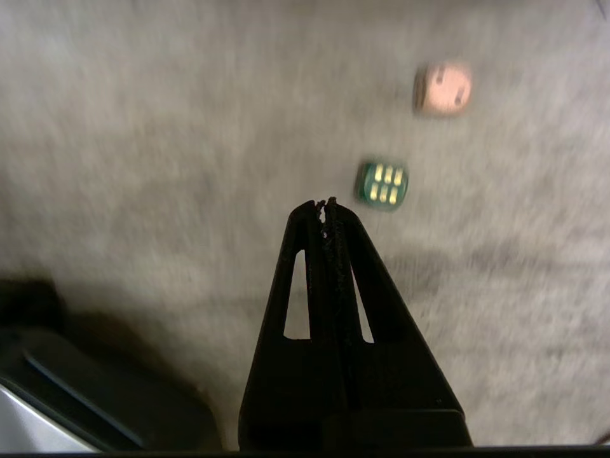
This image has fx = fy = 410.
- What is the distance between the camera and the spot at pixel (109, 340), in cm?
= 51.6
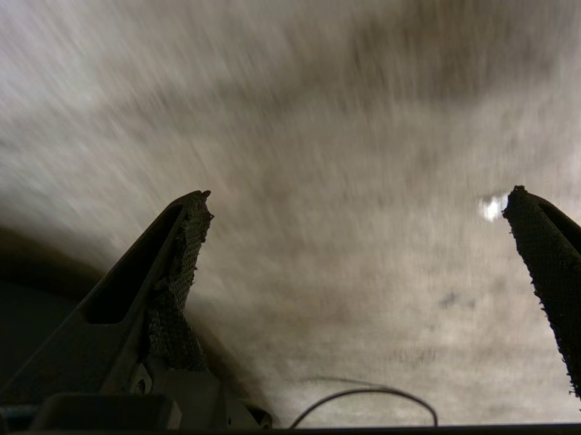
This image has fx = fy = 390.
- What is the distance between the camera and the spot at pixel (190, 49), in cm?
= 18.5
